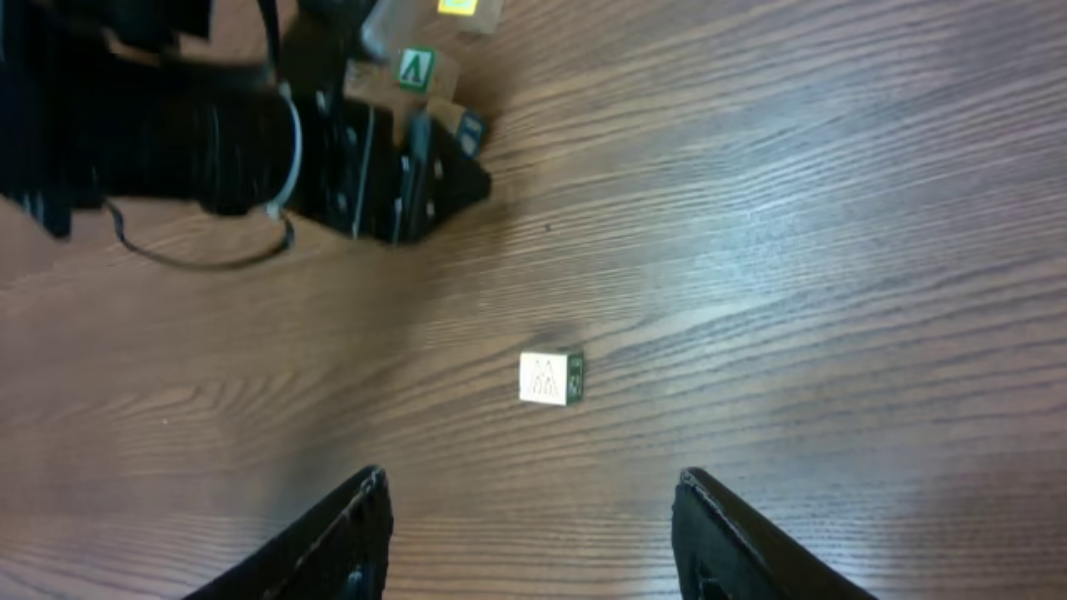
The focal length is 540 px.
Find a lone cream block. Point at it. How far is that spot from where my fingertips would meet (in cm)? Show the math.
Where the fingertips would meet: at (527, 496), depth ≈ 9.5 cm
Lone cream block: at (551, 377), depth ≈ 32.3 cm
Ahead = object depth - fingertip depth = 32.3 - 9.5 = 22.8 cm
Right of the fingertips ≈ 1.3 cm
Down from the fingertips ≈ 1.3 cm
Distance = sqrt(ahead^2 + right^2 + down^2) = sqrt(22.8^2 + 1.3^2 + 1.3^2) = 22.9 cm
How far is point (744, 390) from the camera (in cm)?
30.5
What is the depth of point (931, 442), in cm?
26.7
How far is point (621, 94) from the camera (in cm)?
33.7
